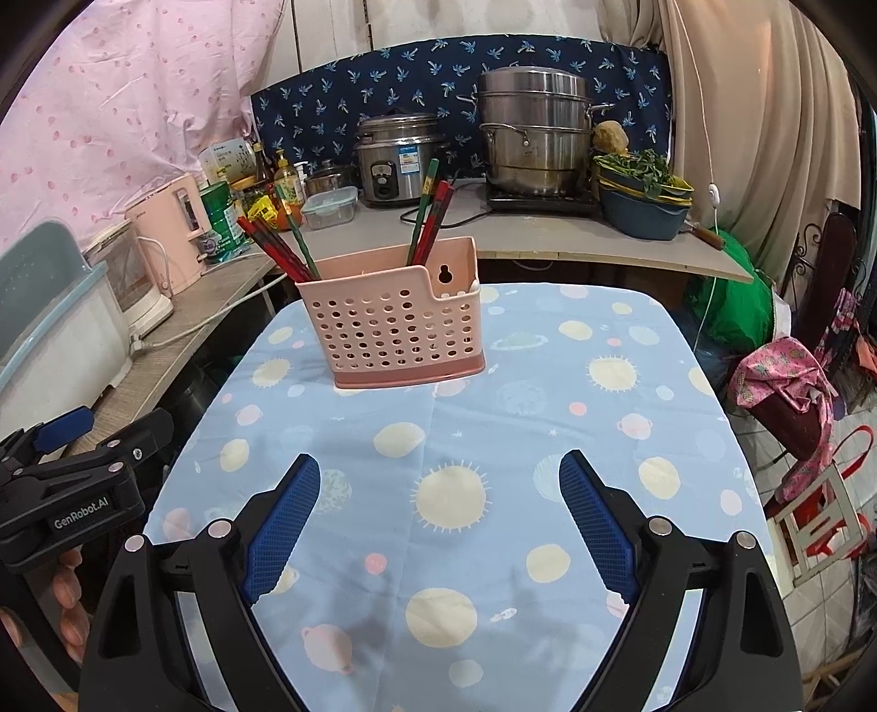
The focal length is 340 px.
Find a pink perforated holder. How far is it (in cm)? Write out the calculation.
Location: (385, 325)
Edge pixels: (315, 327), (479, 304)
Size in pixels = √((479 - 315)² + (327 - 304)²) = 166 px
Real size ≈ 17.7 cm
Distance = focal length × real size / size in pixels = 340 × 17.7 / 166 = 36.3 cm
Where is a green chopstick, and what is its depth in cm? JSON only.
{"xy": [433, 164], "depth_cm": 29.5}
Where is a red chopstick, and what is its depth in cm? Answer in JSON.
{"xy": [443, 194], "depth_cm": 31.1}
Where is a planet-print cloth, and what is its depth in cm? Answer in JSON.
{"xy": [439, 582], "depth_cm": 22.7}
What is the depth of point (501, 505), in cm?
27.1
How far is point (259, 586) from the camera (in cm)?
5.7
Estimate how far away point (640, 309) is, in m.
0.465
